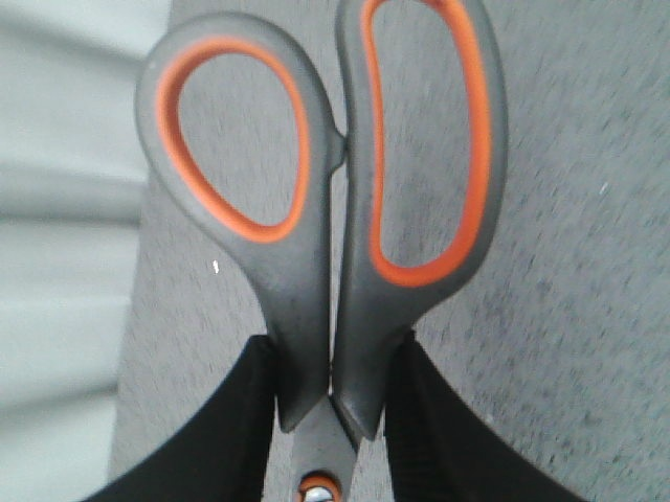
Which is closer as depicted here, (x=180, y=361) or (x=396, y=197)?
(x=396, y=197)

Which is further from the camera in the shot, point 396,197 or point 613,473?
point 396,197

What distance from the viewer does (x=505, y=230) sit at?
0.328 metres

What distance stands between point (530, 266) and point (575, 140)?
0.263 ft

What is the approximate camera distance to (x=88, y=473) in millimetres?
471

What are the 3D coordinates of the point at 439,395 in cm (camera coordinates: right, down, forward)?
(1.8, 2.8, 8.8)

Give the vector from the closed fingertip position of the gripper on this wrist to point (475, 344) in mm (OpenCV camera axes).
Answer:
(90, 40, 214)

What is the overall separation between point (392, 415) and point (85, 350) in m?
0.456

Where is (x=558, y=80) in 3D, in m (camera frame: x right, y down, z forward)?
(0.137, -0.093, 0.321)

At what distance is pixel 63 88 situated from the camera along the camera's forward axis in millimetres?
422

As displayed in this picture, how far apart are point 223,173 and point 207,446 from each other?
15.53 inches

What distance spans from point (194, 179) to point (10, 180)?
0.373 meters

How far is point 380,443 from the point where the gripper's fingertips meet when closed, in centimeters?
26.8

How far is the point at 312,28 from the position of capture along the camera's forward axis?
41.6 centimetres

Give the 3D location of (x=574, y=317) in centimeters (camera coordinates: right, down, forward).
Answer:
(14.0, 5.1, 30.5)

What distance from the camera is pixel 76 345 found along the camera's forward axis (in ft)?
1.549

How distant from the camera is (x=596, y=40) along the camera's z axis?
312mm

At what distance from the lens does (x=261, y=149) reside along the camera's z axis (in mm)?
432

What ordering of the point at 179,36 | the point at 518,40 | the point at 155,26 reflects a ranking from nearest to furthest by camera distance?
the point at 179,36 → the point at 518,40 → the point at 155,26

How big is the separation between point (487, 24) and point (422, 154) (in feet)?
0.856

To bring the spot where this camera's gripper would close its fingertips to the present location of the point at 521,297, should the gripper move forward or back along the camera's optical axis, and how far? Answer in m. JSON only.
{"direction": "forward", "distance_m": 0.203}

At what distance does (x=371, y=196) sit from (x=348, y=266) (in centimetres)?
1.5

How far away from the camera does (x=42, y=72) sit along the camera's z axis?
40.9cm

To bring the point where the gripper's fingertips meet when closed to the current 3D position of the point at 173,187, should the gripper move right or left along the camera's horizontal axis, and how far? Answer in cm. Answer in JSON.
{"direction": "left", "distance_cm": 3.2}

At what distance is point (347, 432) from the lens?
118mm

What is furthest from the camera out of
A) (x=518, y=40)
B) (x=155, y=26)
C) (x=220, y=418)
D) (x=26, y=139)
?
(x=155, y=26)
